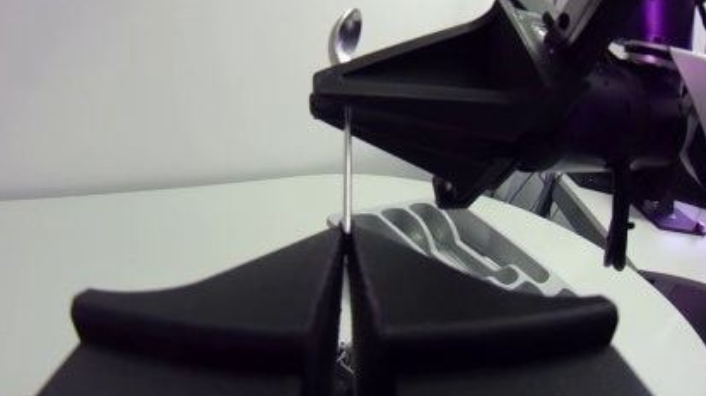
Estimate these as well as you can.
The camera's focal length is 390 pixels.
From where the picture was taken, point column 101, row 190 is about 599 millimeters away.
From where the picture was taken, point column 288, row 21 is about 631 millimeters away.
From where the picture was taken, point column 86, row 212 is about 497 millimeters away.
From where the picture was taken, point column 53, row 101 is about 485 millimeters away.
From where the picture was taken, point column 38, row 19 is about 406 millimeters away.
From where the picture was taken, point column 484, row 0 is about 696 millimeters away.
